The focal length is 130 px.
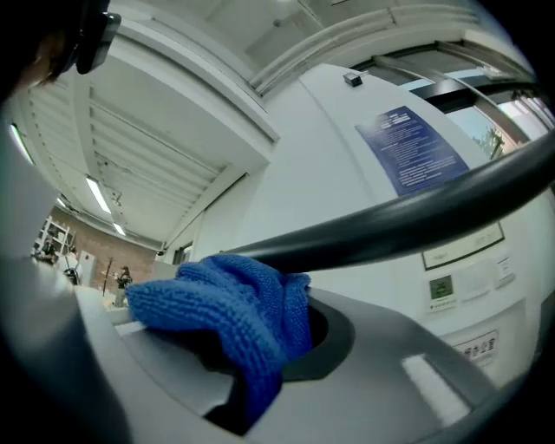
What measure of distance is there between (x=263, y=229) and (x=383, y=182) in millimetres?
600

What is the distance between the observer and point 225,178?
4.286 ft

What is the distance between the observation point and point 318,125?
726mm

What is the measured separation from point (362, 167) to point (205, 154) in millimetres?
1386

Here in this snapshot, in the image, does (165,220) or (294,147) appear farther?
(165,220)

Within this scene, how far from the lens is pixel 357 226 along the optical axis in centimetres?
6.1

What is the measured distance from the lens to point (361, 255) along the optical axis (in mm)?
63

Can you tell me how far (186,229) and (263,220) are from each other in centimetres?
221.7

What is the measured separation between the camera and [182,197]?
1.747 metres

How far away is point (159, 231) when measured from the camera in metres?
2.896

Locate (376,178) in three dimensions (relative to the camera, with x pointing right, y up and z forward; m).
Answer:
(0.353, 0.150, 0.389)

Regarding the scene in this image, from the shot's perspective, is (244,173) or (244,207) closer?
(244,207)

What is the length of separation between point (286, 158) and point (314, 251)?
0.872 meters

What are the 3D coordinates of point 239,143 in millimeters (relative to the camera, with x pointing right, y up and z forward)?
(-263, 538, 820)

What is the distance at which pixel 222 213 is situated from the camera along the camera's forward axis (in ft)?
4.022

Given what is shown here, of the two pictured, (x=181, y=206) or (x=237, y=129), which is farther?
(x=181, y=206)

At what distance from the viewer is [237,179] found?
122.2 centimetres

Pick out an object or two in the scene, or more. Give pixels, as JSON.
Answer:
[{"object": "cloth", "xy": [225, 303]}, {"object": "pole", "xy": [417, 217]}]
